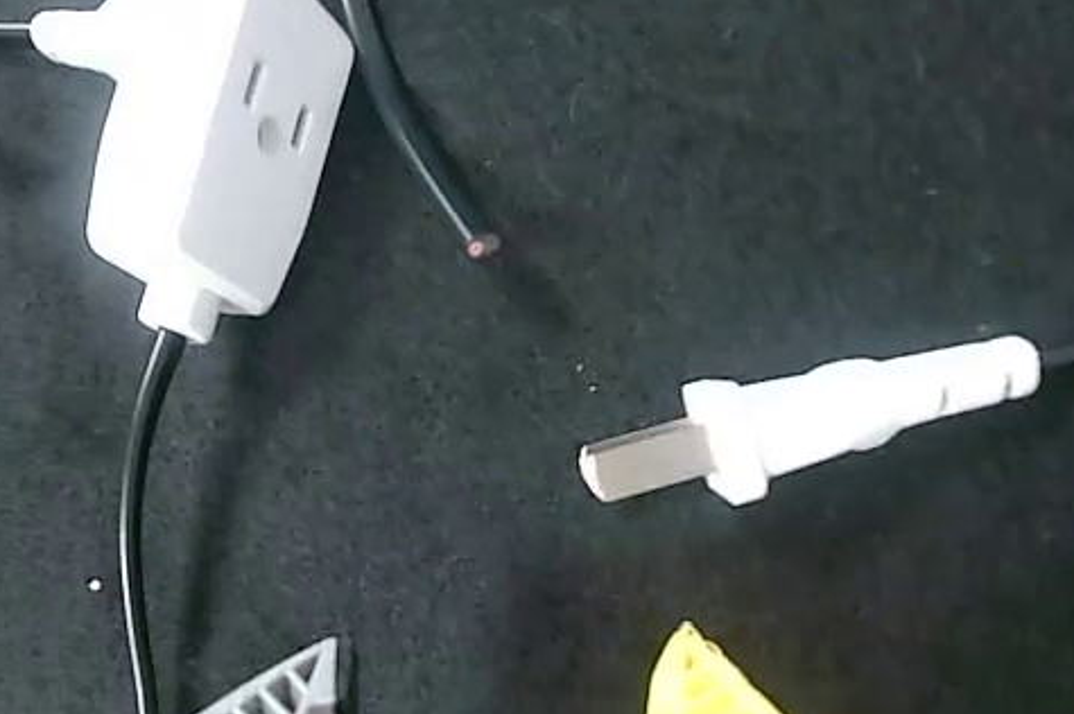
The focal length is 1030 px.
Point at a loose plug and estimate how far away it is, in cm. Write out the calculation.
Position in the image: (806, 419)
Endpoints: (578, 463), (1021, 399)
Size in pixels = sqrt((1021 - 578)**2 + (463 - 399)**2) = 448 px
Real size ~ 5.6 cm
Distance from the camera = focal length * real size / size in pixels = 1030 * 5.6 / 448 = 12.9 cm
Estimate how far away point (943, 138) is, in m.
0.139
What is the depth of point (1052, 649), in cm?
12.6
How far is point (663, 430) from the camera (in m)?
0.133
